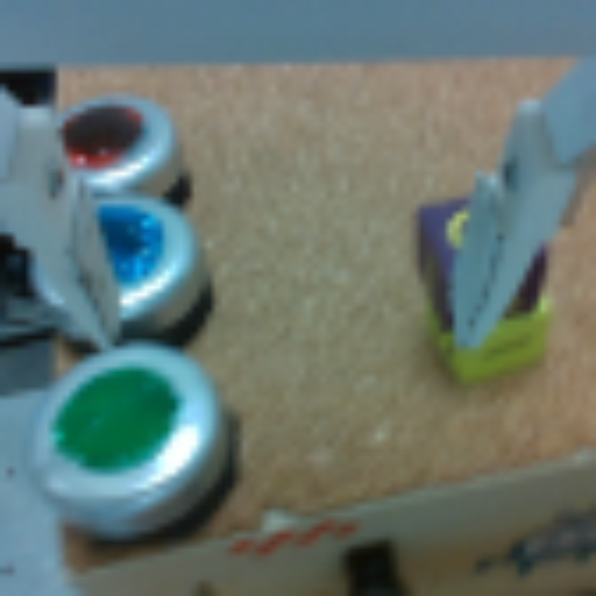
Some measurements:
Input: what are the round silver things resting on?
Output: they're sitting on a brown, speckled board-like surface.
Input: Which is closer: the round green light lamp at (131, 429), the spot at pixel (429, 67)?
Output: The round green light lamp at (131, 429)
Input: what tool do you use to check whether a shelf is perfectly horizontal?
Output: a spirit level
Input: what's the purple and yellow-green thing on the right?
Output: a small box-shaped block
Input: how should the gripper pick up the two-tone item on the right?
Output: line the jaws up with two opposite sides and squeeze gently so it doesn't get crushed.
